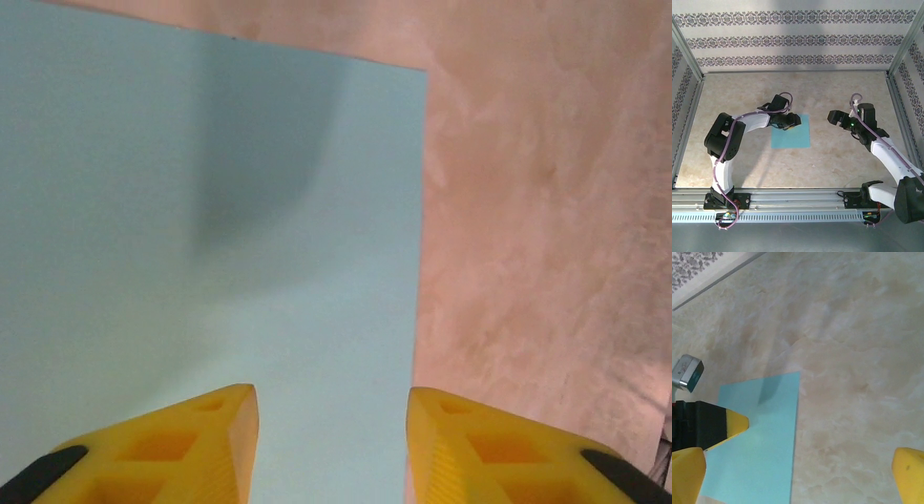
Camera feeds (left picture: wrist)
Q: Relative move from jaws to the cyan sheet at (x=210, y=210) in mm? Reply in plain English.
A: Roughly 29 millimetres left, 39 millimetres up and 23 millimetres forward.
